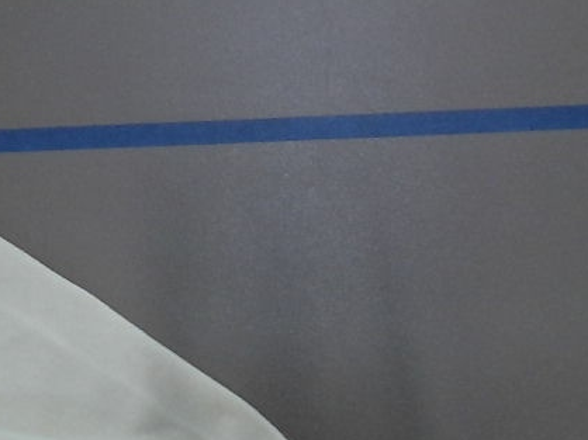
The z-distance from the camera to the spot at pixel column 456, row 352 is one hundred ninety-four millimetres.
The z-distance from the camera to the spot at pixel column 336, row 415 is one hundred eighty-six millimetres.
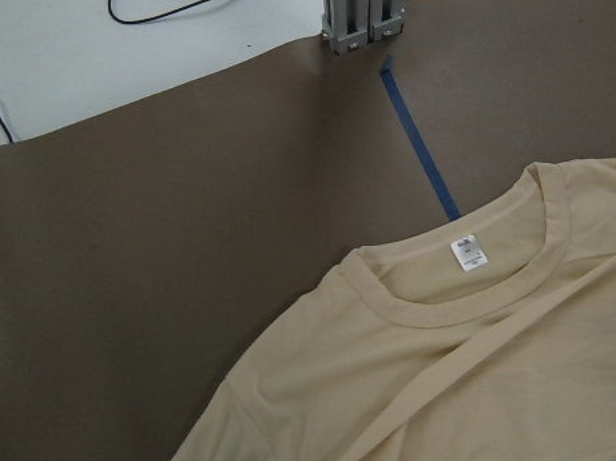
The z-distance from the camera to the spot at pixel column 199, row 50 is six hundred eighty-two millimetres.
The z-distance from the camera to the spot at pixel column 301, row 330 is four hundred sixty-six millimetres.
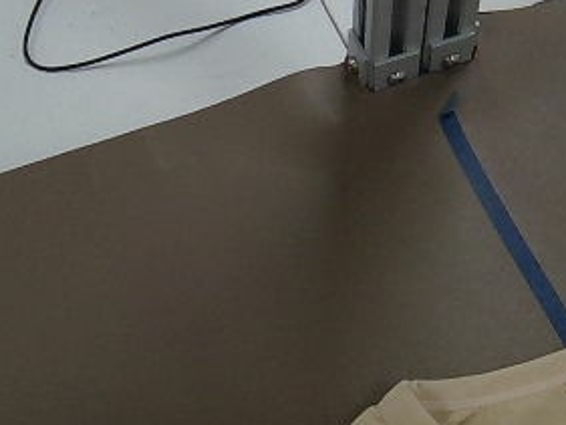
The z-distance from the camera to the spot at pixel column 101, row 379 is four hundred fifty-two millimetres.
The z-distance from the camera to the spot at pixel column 123, row 369 is four hundred fifty-four millimetres.
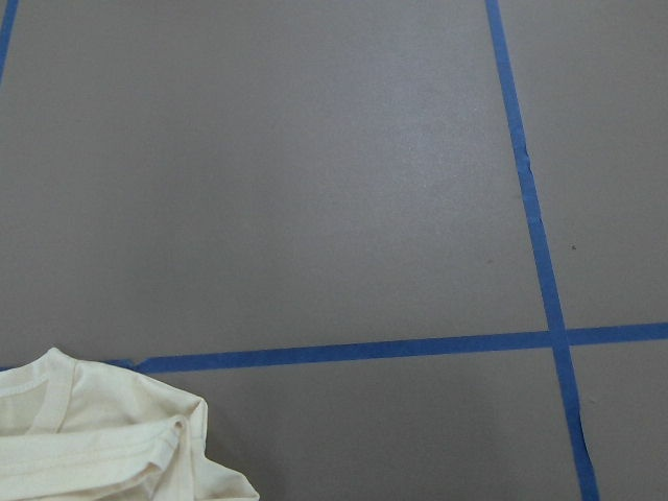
The z-distance from the camera to the spot at pixel column 548, row 388 is two hundred eighty-six millimetres.
The z-distance from the camera to the spot at pixel column 288, row 416 is two hundred ninety millimetres.
